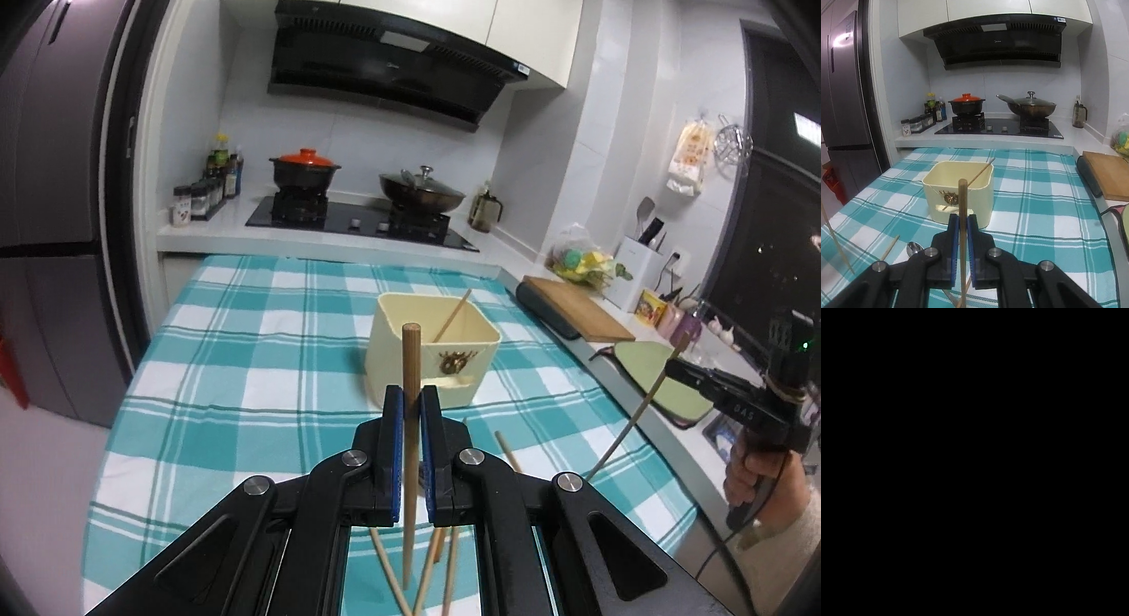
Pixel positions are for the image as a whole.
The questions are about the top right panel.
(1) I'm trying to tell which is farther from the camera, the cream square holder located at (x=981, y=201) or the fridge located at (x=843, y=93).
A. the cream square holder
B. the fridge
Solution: B. the fridge
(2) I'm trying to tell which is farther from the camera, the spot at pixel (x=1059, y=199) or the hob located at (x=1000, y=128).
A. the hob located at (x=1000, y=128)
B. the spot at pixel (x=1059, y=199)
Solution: A. the hob located at (x=1000, y=128)
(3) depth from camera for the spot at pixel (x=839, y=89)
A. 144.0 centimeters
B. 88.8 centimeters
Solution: B. 88.8 centimeters
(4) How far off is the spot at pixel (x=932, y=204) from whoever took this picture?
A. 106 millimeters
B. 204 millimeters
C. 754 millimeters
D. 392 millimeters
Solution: D. 392 millimeters
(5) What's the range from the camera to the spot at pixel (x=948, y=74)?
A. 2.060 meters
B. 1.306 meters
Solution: B. 1.306 meters
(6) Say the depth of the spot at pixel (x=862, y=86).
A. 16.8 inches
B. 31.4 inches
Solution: B. 31.4 inches
